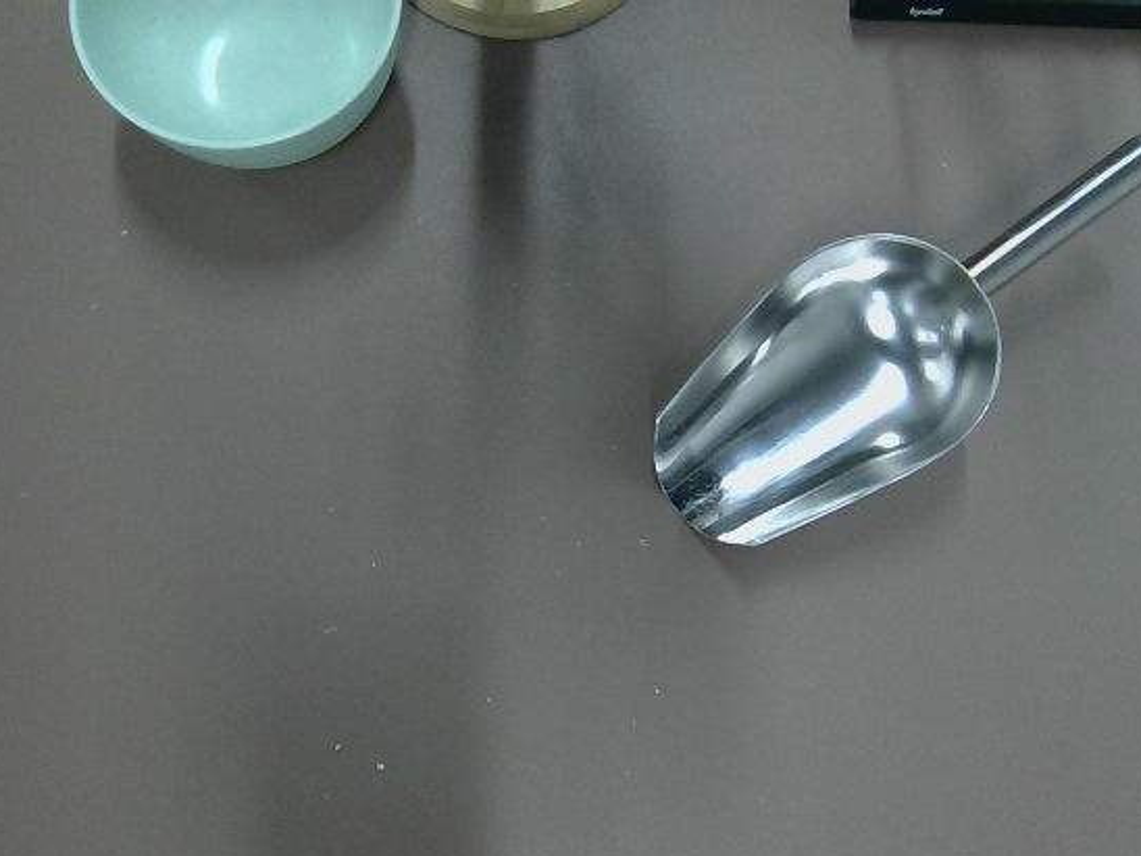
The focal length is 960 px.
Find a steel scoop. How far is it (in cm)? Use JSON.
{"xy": [858, 373], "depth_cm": 39.8}
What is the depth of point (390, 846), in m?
0.39
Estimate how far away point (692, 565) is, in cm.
41.2
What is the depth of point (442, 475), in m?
0.42
